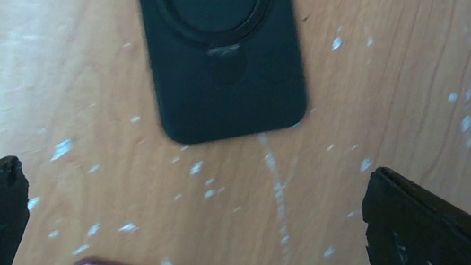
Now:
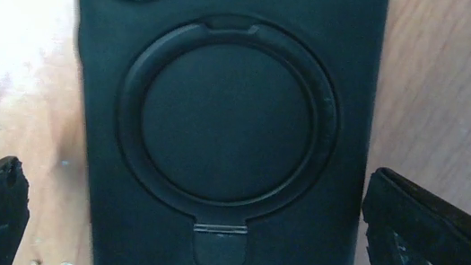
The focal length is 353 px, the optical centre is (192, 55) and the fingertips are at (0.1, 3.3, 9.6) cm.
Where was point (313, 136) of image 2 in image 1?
out of view
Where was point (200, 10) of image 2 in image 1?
out of view
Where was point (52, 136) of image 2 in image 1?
[117, 28]
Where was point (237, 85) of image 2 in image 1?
out of view
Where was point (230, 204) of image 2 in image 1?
[226, 33]
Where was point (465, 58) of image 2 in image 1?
out of view
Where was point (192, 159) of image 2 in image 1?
[200, 10]
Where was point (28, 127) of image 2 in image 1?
[103, 24]
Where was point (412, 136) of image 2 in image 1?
out of view
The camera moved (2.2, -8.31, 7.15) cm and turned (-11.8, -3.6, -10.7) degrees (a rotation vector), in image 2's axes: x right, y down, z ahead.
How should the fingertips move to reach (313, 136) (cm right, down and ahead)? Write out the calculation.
In image 1: out of view, so can't triangulate
Depth ~ 9.0 cm
Right of the camera = (x - centre x) * depth / focal length = (313 - 192) * 9.0 / 353 = 3.1 cm
Down from the camera = (y - centre y) * depth / focal length = (136 - 55) * 9.0 / 353 = 2.1 cm
From the fingertips = (right, down, depth) - fingertips = (3.1, 2.1, 9.0) - (0.1, 3.3, 9.6) = (3.0, -1.2, -0.6) cm
Between the fingers? maybe
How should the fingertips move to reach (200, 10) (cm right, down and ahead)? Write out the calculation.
In image 1: out of view, so can't triangulate
Depth ~ 8.5 cm
Right of the camera = (x - centre x) * depth / focal length = (200 - 192) * 8.5 / 353 = 0.2 cm
Down from the camera = (y - centre y) * depth / focal length = (10 - 55) * 8.5 / 353 = -1.1 cm
From the fingertips = (right, down, depth) - fingertips = (0.2, -1.1, 8.5) - (0.1, 3.3, 9.6) = (0.1, -4.4, -1.1) cm
Between the fingers? no
